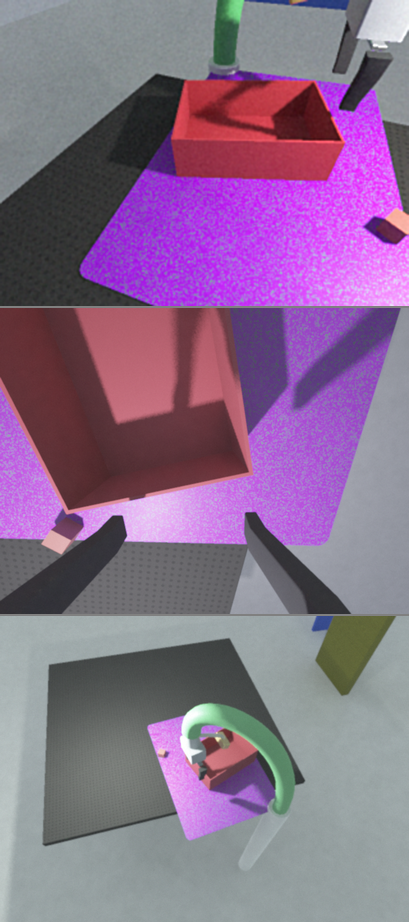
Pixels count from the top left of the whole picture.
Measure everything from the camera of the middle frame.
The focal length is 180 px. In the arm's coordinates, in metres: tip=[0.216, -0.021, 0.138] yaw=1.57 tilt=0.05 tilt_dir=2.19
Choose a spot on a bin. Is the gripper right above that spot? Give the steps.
Bin: pixel (126, 399)
Where the gripper would land: (190, 476)
Gap right in the picture ≈ -0.072 m
Gap up in the picture ≈ 0.105 m
Picture right, in the arm's axes = (cos(yaw), sin(yaw)) = (cos(1.57), sin(1.57)) = (0.001, 1.000)
Picture up, in the arm's axes = (-sin(yaw), cos(yaw)) = (-1.000, 0.001)
Move = gap right * picture right + gap up * picture up = -0.072 * (0.001, 1.000) + 0.105 * (-1.000, 0.001) = (-0.105, -0.072) m
Goal = tip + move = (0.216, -0.021) + (-0.105, -0.072) = (0.111, -0.093) m
Length of the move = sqrt((-0.105)^2 + (-0.072)^2) = 0.127 m
Lined up (within 0.02 m)? 0.127 >= 0.02, so no
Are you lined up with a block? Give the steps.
Block: pixel (62, 535)
Where the gripper would land: (190, 476)
Gap right in the picture ≈ -0.175 m
Gap up in the picture ≈ -0.067 m
Picture right, in the arm's axes = (cos(yaw), sin(yaw)) = (cos(1.57), sin(1.57)) = (0.001, 1.000)
Picture up, in the arm's axes = (-sin(yaw), cos(yaw)) = (-1.000, 0.001)
Move = gap right * picture right + gap up * picture up = -0.175 * (0.001, 1.000) + (-0.067) * (-1.000, 0.001) = (0.067, -0.175) m
Goal = tip + move = (0.216, -0.021) + (0.067, -0.175) = (0.283, -0.196) m
Length of the move = sqrt(0.067^2 + (-0.175)^2) = 0.187 m
Lined up (within 0.02 m)? 0.187 >= 0.02, so no
